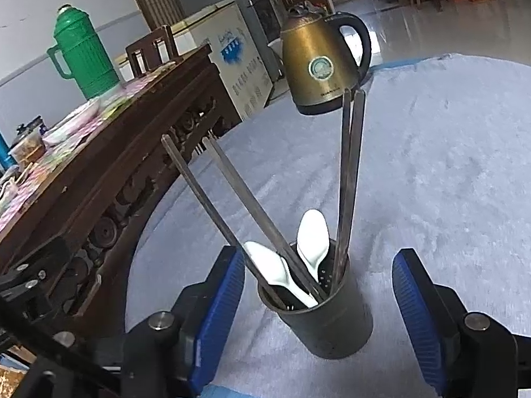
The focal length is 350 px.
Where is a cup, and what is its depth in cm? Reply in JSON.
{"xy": [332, 329], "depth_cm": 24.4}
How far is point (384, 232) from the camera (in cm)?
38.4
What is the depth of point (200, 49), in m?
0.95
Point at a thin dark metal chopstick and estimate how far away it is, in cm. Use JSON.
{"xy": [216, 219], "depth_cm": 24.1}
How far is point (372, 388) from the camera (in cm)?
23.9
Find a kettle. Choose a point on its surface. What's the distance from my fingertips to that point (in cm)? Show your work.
Where the fingertips would meet: at (318, 257), depth ≈ 12.9 cm
Kettle: at (320, 65), depth ≈ 67.4 cm
Forward = object depth − fingertip depth = 67.4 − 12.9 = 54.5 cm
Right of the fingertips ≈ 0.9 cm
Down from the fingertips ≈ -22.6 cm
Straight-line distance = √(forward² + right² + down²) = √(54.5² + 0.9² + (-22.6)²) = 59.0 cm
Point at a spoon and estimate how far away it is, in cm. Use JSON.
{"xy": [270, 262], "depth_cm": 26.8}
